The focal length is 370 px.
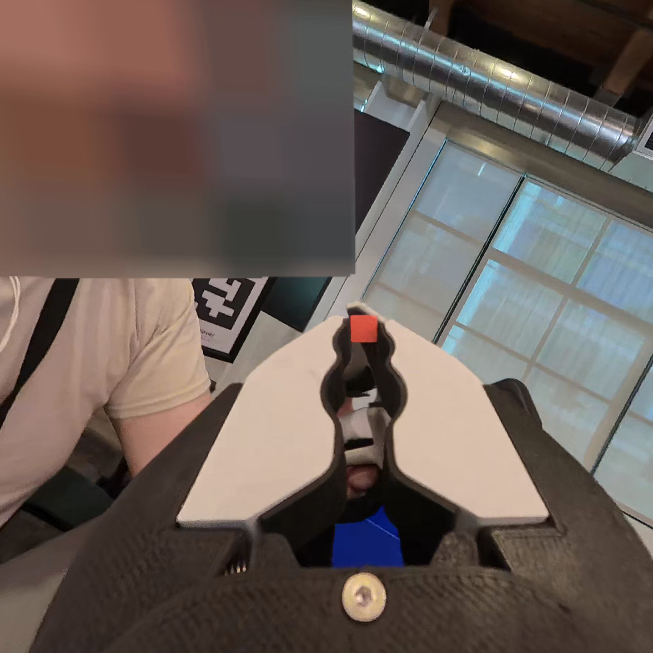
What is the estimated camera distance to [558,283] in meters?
2.764

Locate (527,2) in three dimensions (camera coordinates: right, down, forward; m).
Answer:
(1.326, -2.090, 2.330)

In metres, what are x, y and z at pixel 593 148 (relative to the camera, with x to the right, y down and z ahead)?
(1.646, -1.083, 2.105)

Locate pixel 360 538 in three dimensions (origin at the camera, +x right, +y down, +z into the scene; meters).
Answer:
(0.044, 0.255, 0.423)

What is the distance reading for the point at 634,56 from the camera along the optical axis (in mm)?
1969

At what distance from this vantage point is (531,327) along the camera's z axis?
9.125 feet

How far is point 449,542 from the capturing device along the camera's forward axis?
0.056 m

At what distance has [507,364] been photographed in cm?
279.3

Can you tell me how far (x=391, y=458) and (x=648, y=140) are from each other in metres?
2.740

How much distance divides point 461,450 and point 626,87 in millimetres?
3160

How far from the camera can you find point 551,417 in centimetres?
267.6

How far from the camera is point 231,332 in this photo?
106.2 cm

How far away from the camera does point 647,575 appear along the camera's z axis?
48mm

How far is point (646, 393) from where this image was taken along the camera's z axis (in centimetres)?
253.4

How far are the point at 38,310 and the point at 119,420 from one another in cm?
16.2

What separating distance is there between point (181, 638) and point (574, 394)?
332.4 centimetres

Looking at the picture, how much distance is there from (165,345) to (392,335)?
0.370m
